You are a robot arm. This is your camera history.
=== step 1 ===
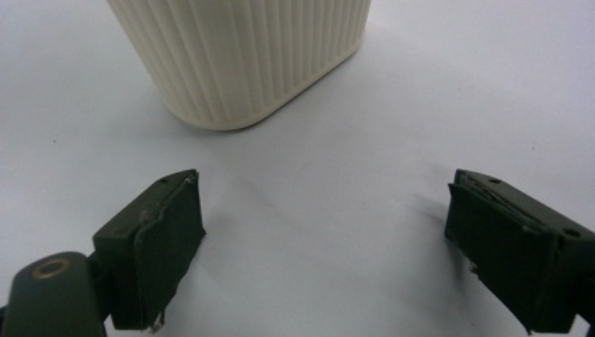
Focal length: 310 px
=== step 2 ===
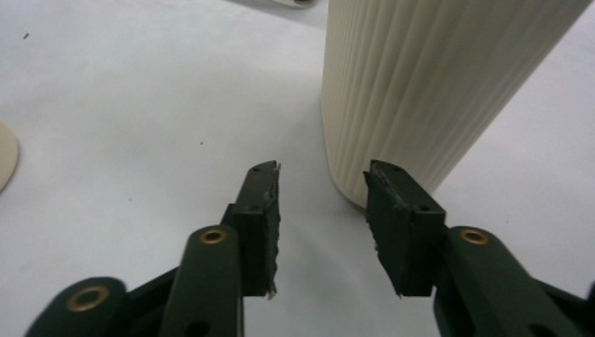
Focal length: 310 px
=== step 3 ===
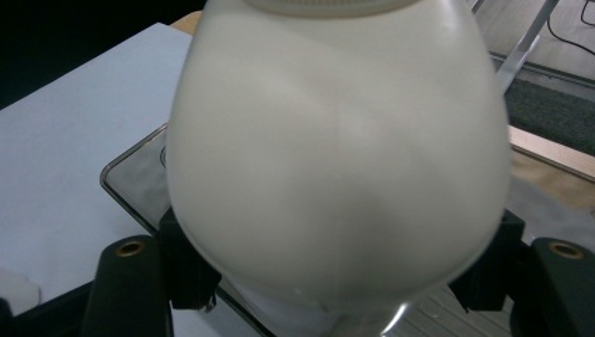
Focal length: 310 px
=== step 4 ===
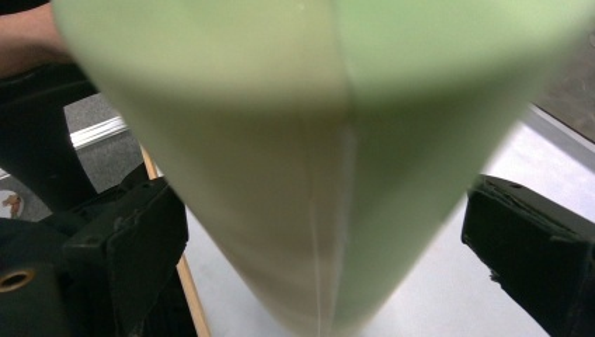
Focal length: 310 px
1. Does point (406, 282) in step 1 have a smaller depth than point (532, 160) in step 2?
Yes.
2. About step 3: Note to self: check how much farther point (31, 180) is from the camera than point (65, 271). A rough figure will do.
5 cm.
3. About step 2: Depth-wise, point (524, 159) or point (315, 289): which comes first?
Point (315, 289).
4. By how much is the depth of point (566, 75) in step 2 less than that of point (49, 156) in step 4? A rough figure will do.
19 cm.
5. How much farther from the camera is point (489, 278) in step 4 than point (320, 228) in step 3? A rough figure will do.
13 cm.
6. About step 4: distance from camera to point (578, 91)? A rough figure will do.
22 cm.
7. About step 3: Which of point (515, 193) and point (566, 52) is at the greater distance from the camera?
Point (566, 52).
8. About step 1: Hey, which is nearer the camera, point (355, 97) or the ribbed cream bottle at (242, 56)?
The ribbed cream bottle at (242, 56).
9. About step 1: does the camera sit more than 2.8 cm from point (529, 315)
Yes.
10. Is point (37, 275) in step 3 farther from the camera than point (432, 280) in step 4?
Yes.
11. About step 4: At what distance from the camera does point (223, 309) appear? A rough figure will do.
19 cm.
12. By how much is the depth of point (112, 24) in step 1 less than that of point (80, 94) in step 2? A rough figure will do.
4 cm.
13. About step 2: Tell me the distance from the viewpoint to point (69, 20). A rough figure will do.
23 cm.
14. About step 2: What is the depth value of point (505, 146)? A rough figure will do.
17 cm.
